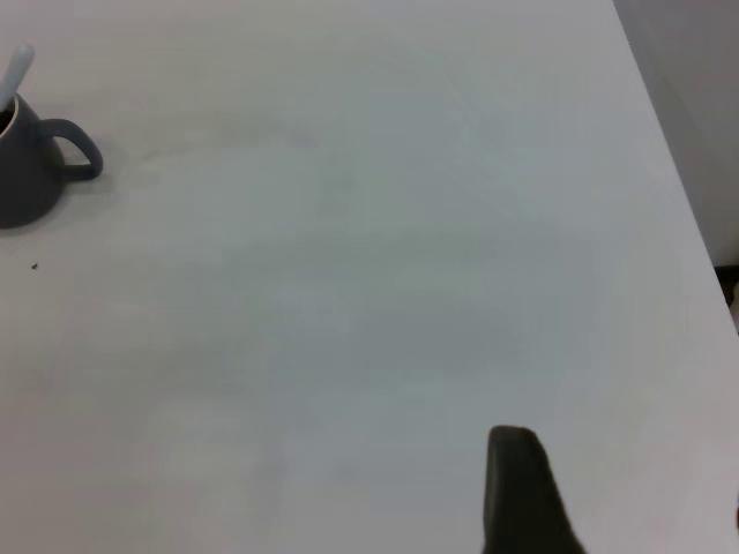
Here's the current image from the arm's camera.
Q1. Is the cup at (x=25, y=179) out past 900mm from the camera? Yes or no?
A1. No.

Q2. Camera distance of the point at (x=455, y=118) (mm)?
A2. Approx. 626mm.

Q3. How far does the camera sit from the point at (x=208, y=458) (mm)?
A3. Approx. 471mm.

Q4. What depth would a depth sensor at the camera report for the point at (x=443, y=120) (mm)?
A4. Approx. 624mm.

